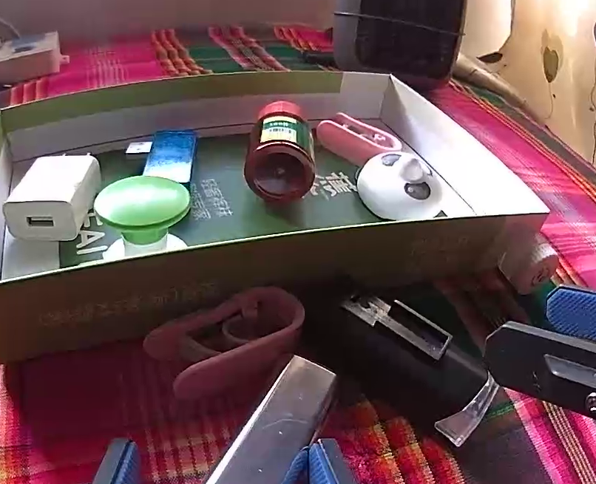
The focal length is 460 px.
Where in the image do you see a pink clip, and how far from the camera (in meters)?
(229,339), 0.138 meters

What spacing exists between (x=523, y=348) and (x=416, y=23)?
332 millimetres

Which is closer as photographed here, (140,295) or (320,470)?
(320,470)

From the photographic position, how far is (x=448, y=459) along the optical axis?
5.11 inches

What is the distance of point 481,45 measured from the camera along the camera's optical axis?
0.580 meters

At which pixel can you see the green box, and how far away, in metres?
(191, 297), 0.139 metres

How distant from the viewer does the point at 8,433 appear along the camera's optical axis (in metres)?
0.108

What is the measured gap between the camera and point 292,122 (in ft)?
0.702

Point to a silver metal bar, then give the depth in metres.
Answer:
(248,483), 0.102 metres

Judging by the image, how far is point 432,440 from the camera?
0.135 metres

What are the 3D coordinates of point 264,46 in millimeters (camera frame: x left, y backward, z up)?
(27, -443, 204)

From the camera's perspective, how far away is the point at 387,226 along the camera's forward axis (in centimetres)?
15.7

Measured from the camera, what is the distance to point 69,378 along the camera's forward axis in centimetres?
12.8

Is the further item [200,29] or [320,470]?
[200,29]

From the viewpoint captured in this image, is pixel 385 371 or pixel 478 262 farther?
pixel 478 262

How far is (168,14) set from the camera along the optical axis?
1.505 feet

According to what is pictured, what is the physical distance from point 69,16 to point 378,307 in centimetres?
46.4

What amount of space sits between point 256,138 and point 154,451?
0.474 feet

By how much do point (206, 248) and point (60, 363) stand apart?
63 mm

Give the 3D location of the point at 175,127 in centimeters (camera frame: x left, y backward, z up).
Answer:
(6.8, -25.1, 6.8)

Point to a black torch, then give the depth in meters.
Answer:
(399, 349), 0.135 meters
